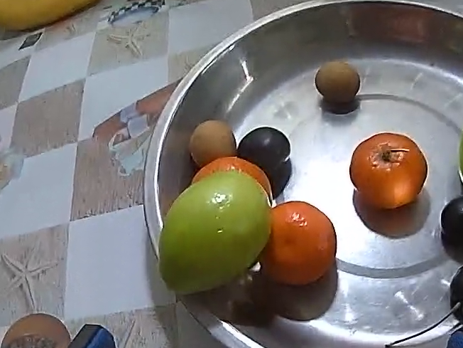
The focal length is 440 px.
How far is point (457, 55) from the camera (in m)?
0.246
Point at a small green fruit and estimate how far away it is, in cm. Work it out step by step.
Pixel: (218, 225)
Edges: (159, 264), (267, 198)
Size in pixels = sqrt((267 - 159)^2 + (264 - 198)^2) = 127 px
Real size ≈ 4.9 cm
Distance = focal length * real size / size in pixels = 440 * 4.9 / 127 = 17.0 cm
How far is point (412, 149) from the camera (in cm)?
19.9
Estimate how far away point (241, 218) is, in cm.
16.2
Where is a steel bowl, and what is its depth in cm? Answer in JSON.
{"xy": [427, 65], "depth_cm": 25.6}
